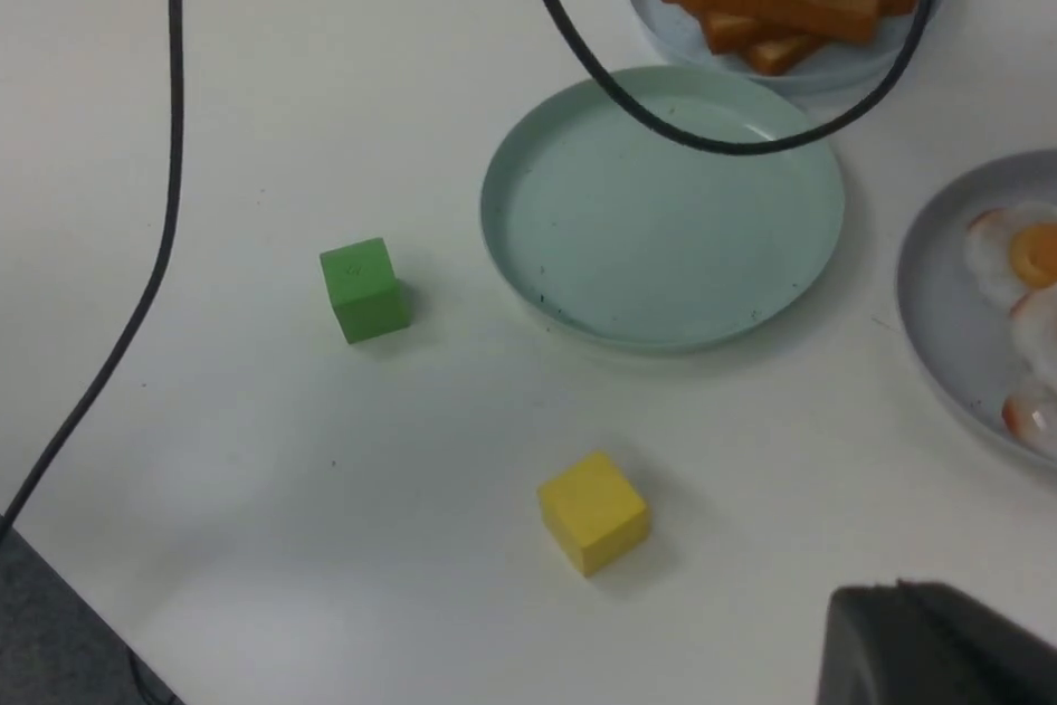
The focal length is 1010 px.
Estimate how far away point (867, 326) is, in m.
0.50
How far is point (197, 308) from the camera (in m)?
0.56
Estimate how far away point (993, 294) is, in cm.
49.4
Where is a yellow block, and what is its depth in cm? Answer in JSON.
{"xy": [590, 504], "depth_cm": 43.6}
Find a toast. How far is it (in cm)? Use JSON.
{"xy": [774, 55], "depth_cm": 57.1}
